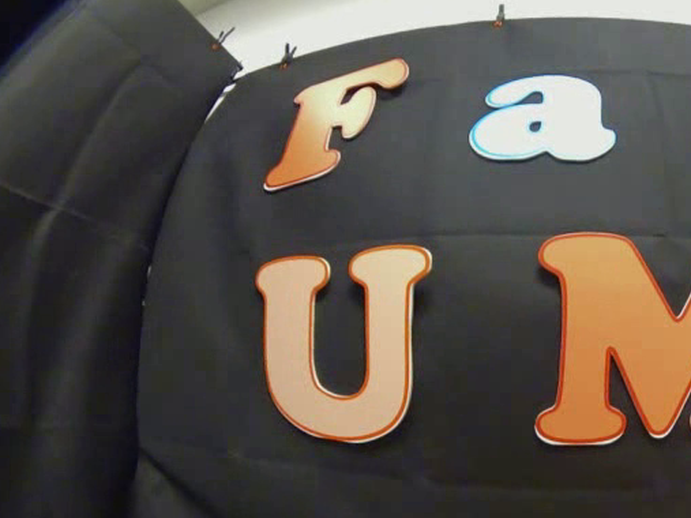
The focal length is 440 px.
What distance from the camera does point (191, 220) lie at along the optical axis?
0.439 m

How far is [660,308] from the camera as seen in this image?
19.4 cm

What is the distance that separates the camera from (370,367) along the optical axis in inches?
10.81

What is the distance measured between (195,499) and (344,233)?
29.6cm

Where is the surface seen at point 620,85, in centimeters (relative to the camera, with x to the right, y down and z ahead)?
(18.1, -16.2, 26.1)

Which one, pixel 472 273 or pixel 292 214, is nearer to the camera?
pixel 472 273

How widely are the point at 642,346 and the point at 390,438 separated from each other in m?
0.169

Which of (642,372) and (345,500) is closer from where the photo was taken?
(642,372)

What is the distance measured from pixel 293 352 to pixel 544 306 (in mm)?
179

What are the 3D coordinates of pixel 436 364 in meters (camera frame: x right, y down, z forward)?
(0.054, 0.072, 0.252)

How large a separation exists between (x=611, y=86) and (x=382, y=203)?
0.641 ft

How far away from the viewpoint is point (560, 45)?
0.303 meters

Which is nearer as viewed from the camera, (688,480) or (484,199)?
(688,480)

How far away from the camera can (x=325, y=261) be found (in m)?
0.320

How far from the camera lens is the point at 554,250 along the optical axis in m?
0.234

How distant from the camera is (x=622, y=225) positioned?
0.730ft

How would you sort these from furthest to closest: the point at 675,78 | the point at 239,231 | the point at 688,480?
the point at 239,231
the point at 675,78
the point at 688,480

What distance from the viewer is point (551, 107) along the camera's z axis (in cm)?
27.7

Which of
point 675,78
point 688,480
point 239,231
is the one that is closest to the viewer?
point 688,480

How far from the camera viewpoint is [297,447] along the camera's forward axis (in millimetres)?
292

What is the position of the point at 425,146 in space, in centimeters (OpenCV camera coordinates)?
(5.2, -9.4, 31.4)

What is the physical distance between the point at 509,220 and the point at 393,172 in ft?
0.330

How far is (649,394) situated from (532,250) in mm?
120
